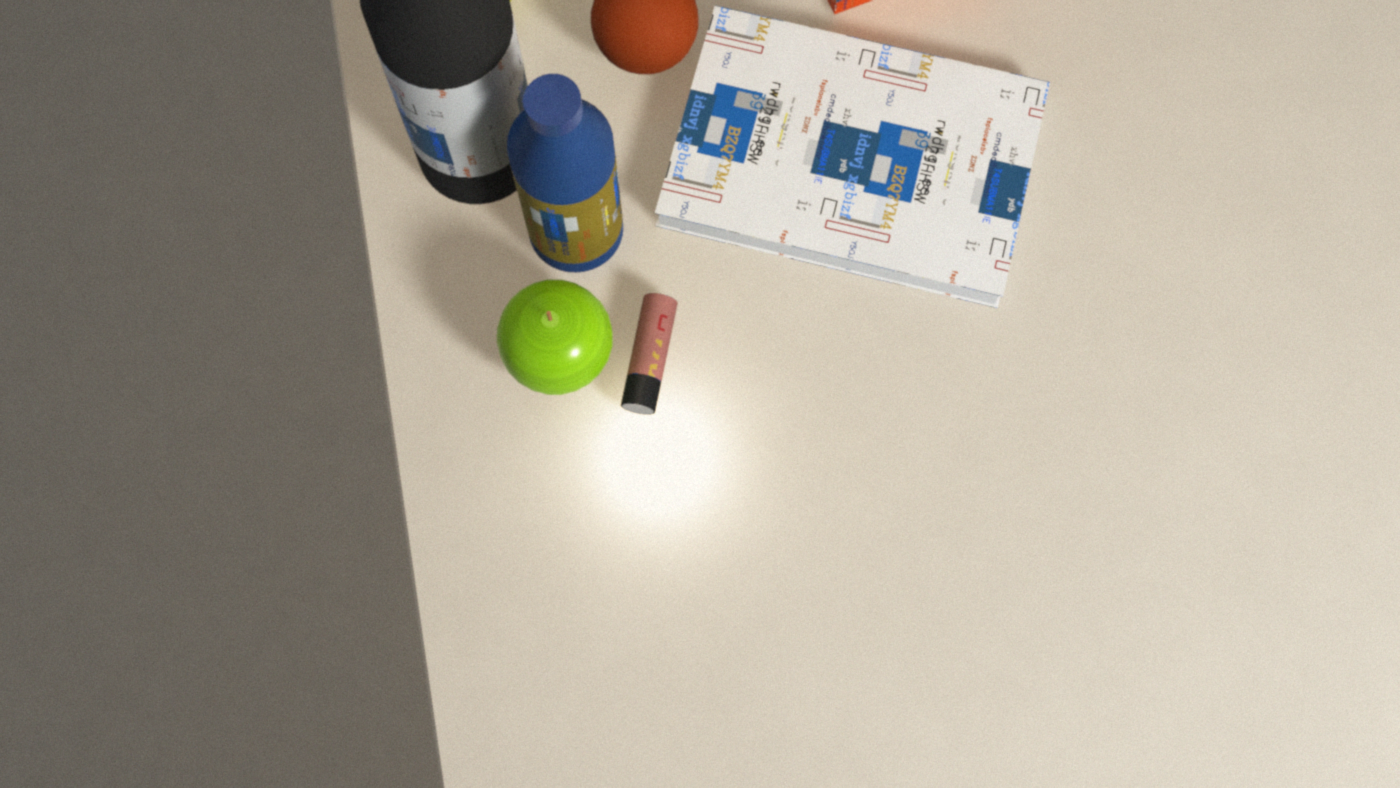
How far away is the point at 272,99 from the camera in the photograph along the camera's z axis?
1.965m

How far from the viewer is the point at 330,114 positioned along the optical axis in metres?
1.960

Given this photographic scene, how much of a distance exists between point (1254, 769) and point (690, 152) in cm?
48.3

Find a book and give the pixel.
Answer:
[854,156]

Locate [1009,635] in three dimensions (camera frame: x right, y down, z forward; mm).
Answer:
(176, 137, 951)

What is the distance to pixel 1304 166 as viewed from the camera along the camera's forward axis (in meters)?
1.037

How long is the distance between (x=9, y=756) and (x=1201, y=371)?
1.320 m

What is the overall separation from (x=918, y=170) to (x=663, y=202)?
0.156m

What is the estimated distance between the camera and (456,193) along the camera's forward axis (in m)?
1.018

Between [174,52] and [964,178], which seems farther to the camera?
[174,52]

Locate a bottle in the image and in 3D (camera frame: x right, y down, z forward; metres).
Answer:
(566, 176), at (-0.072, -0.117, 0.896)

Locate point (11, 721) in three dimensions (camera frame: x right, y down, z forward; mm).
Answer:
(-721, 343, 1751)

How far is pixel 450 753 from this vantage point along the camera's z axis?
36.67 inches

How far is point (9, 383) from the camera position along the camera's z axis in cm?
186.2

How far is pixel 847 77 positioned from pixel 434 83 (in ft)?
0.914

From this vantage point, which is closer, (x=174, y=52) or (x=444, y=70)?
(x=444, y=70)

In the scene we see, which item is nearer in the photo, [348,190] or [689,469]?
[689,469]

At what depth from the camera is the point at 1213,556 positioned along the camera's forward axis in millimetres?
964

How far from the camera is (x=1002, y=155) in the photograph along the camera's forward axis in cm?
101.7
